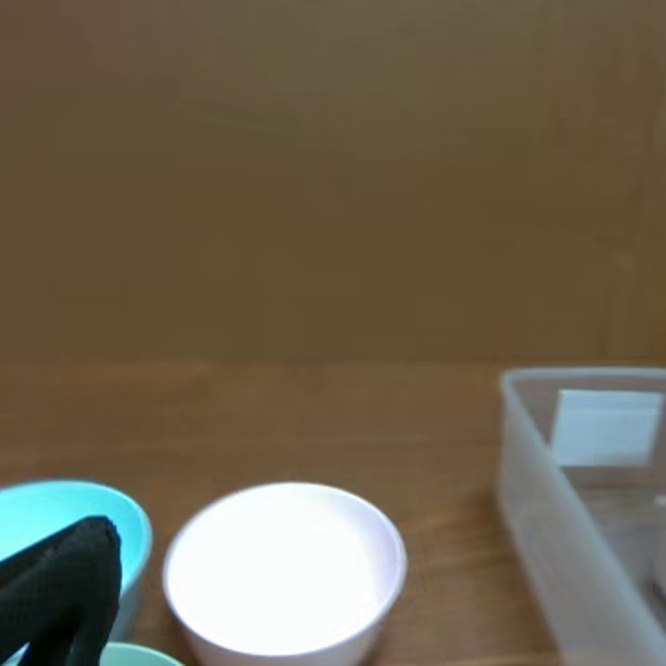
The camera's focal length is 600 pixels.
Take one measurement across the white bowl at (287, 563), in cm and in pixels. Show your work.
Physical size ≈ 11.6 cm
Edges: (165, 574), (404, 574)
Size in pixels = 404 - 165 = 239 px
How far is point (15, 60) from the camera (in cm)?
47.5
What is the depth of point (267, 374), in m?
0.588
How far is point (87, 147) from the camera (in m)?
0.509
